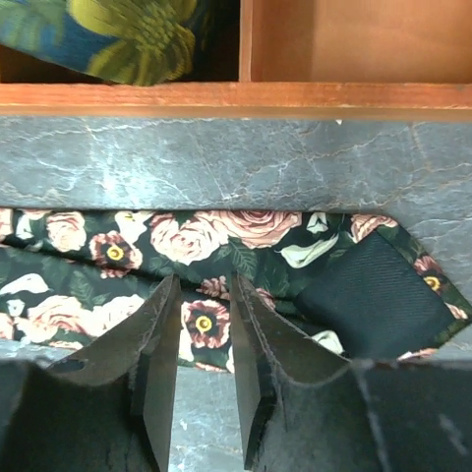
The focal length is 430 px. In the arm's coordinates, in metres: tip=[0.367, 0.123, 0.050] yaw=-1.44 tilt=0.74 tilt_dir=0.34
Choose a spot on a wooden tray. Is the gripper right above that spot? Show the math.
Wooden tray: at (378, 59)
Going straight down, the gripper lands at: (221, 262)
Gap right in the image ≈ 0.059 m
Gap up in the image ≈ 0.081 m
Image right, in the arm's axes = (cos(yaw), sin(yaw)) = (cos(-1.44), sin(-1.44)) = (0.130, -0.991)
Image up, in the arm's axes = (-sin(yaw), cos(yaw)) = (0.991, 0.130)
Move = gap right × image right + gap up × image up = 0.059 × (0.130, -0.991) + 0.081 × (0.991, 0.130) = (0.088, -0.048) m
Goal = tip + move = (0.367, 0.123) + (0.088, -0.048) = (0.455, 0.075) m
Distance to move = √(0.088² + (-0.048)²) = 0.100 m
Lined up (within 0.02 m)? 0.100 ≥ 0.02, so no
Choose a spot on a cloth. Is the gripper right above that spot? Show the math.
Cloth: at (28, 275)
Going straight down, the gripper lands at: (221, 262)
Gap right in the image ≈ -0.091 m
Gap up in the image ≈ -0.008 m
Image right, in the arm's axes = (cos(yaw), sin(yaw)) = (cos(-1.44), sin(-1.44)) = (0.130, -0.991)
Image up, in the arm's axes = (-sin(yaw), cos(yaw)) = (0.991, 0.130)
Move = gap right × image right + gap up × image up = -0.091 × (0.130, -0.991) + (-0.008) × (0.991, 0.130) = (-0.020, 0.089) m
Goal = tip + move = (0.367, 0.123) + (-0.020, 0.089) = (0.347, 0.212) m
Distance to move = √((-0.020)² + 0.089²) = 0.091 m
Lined up (within 0.02 m)? 0.091 ≥ 0.02, so no
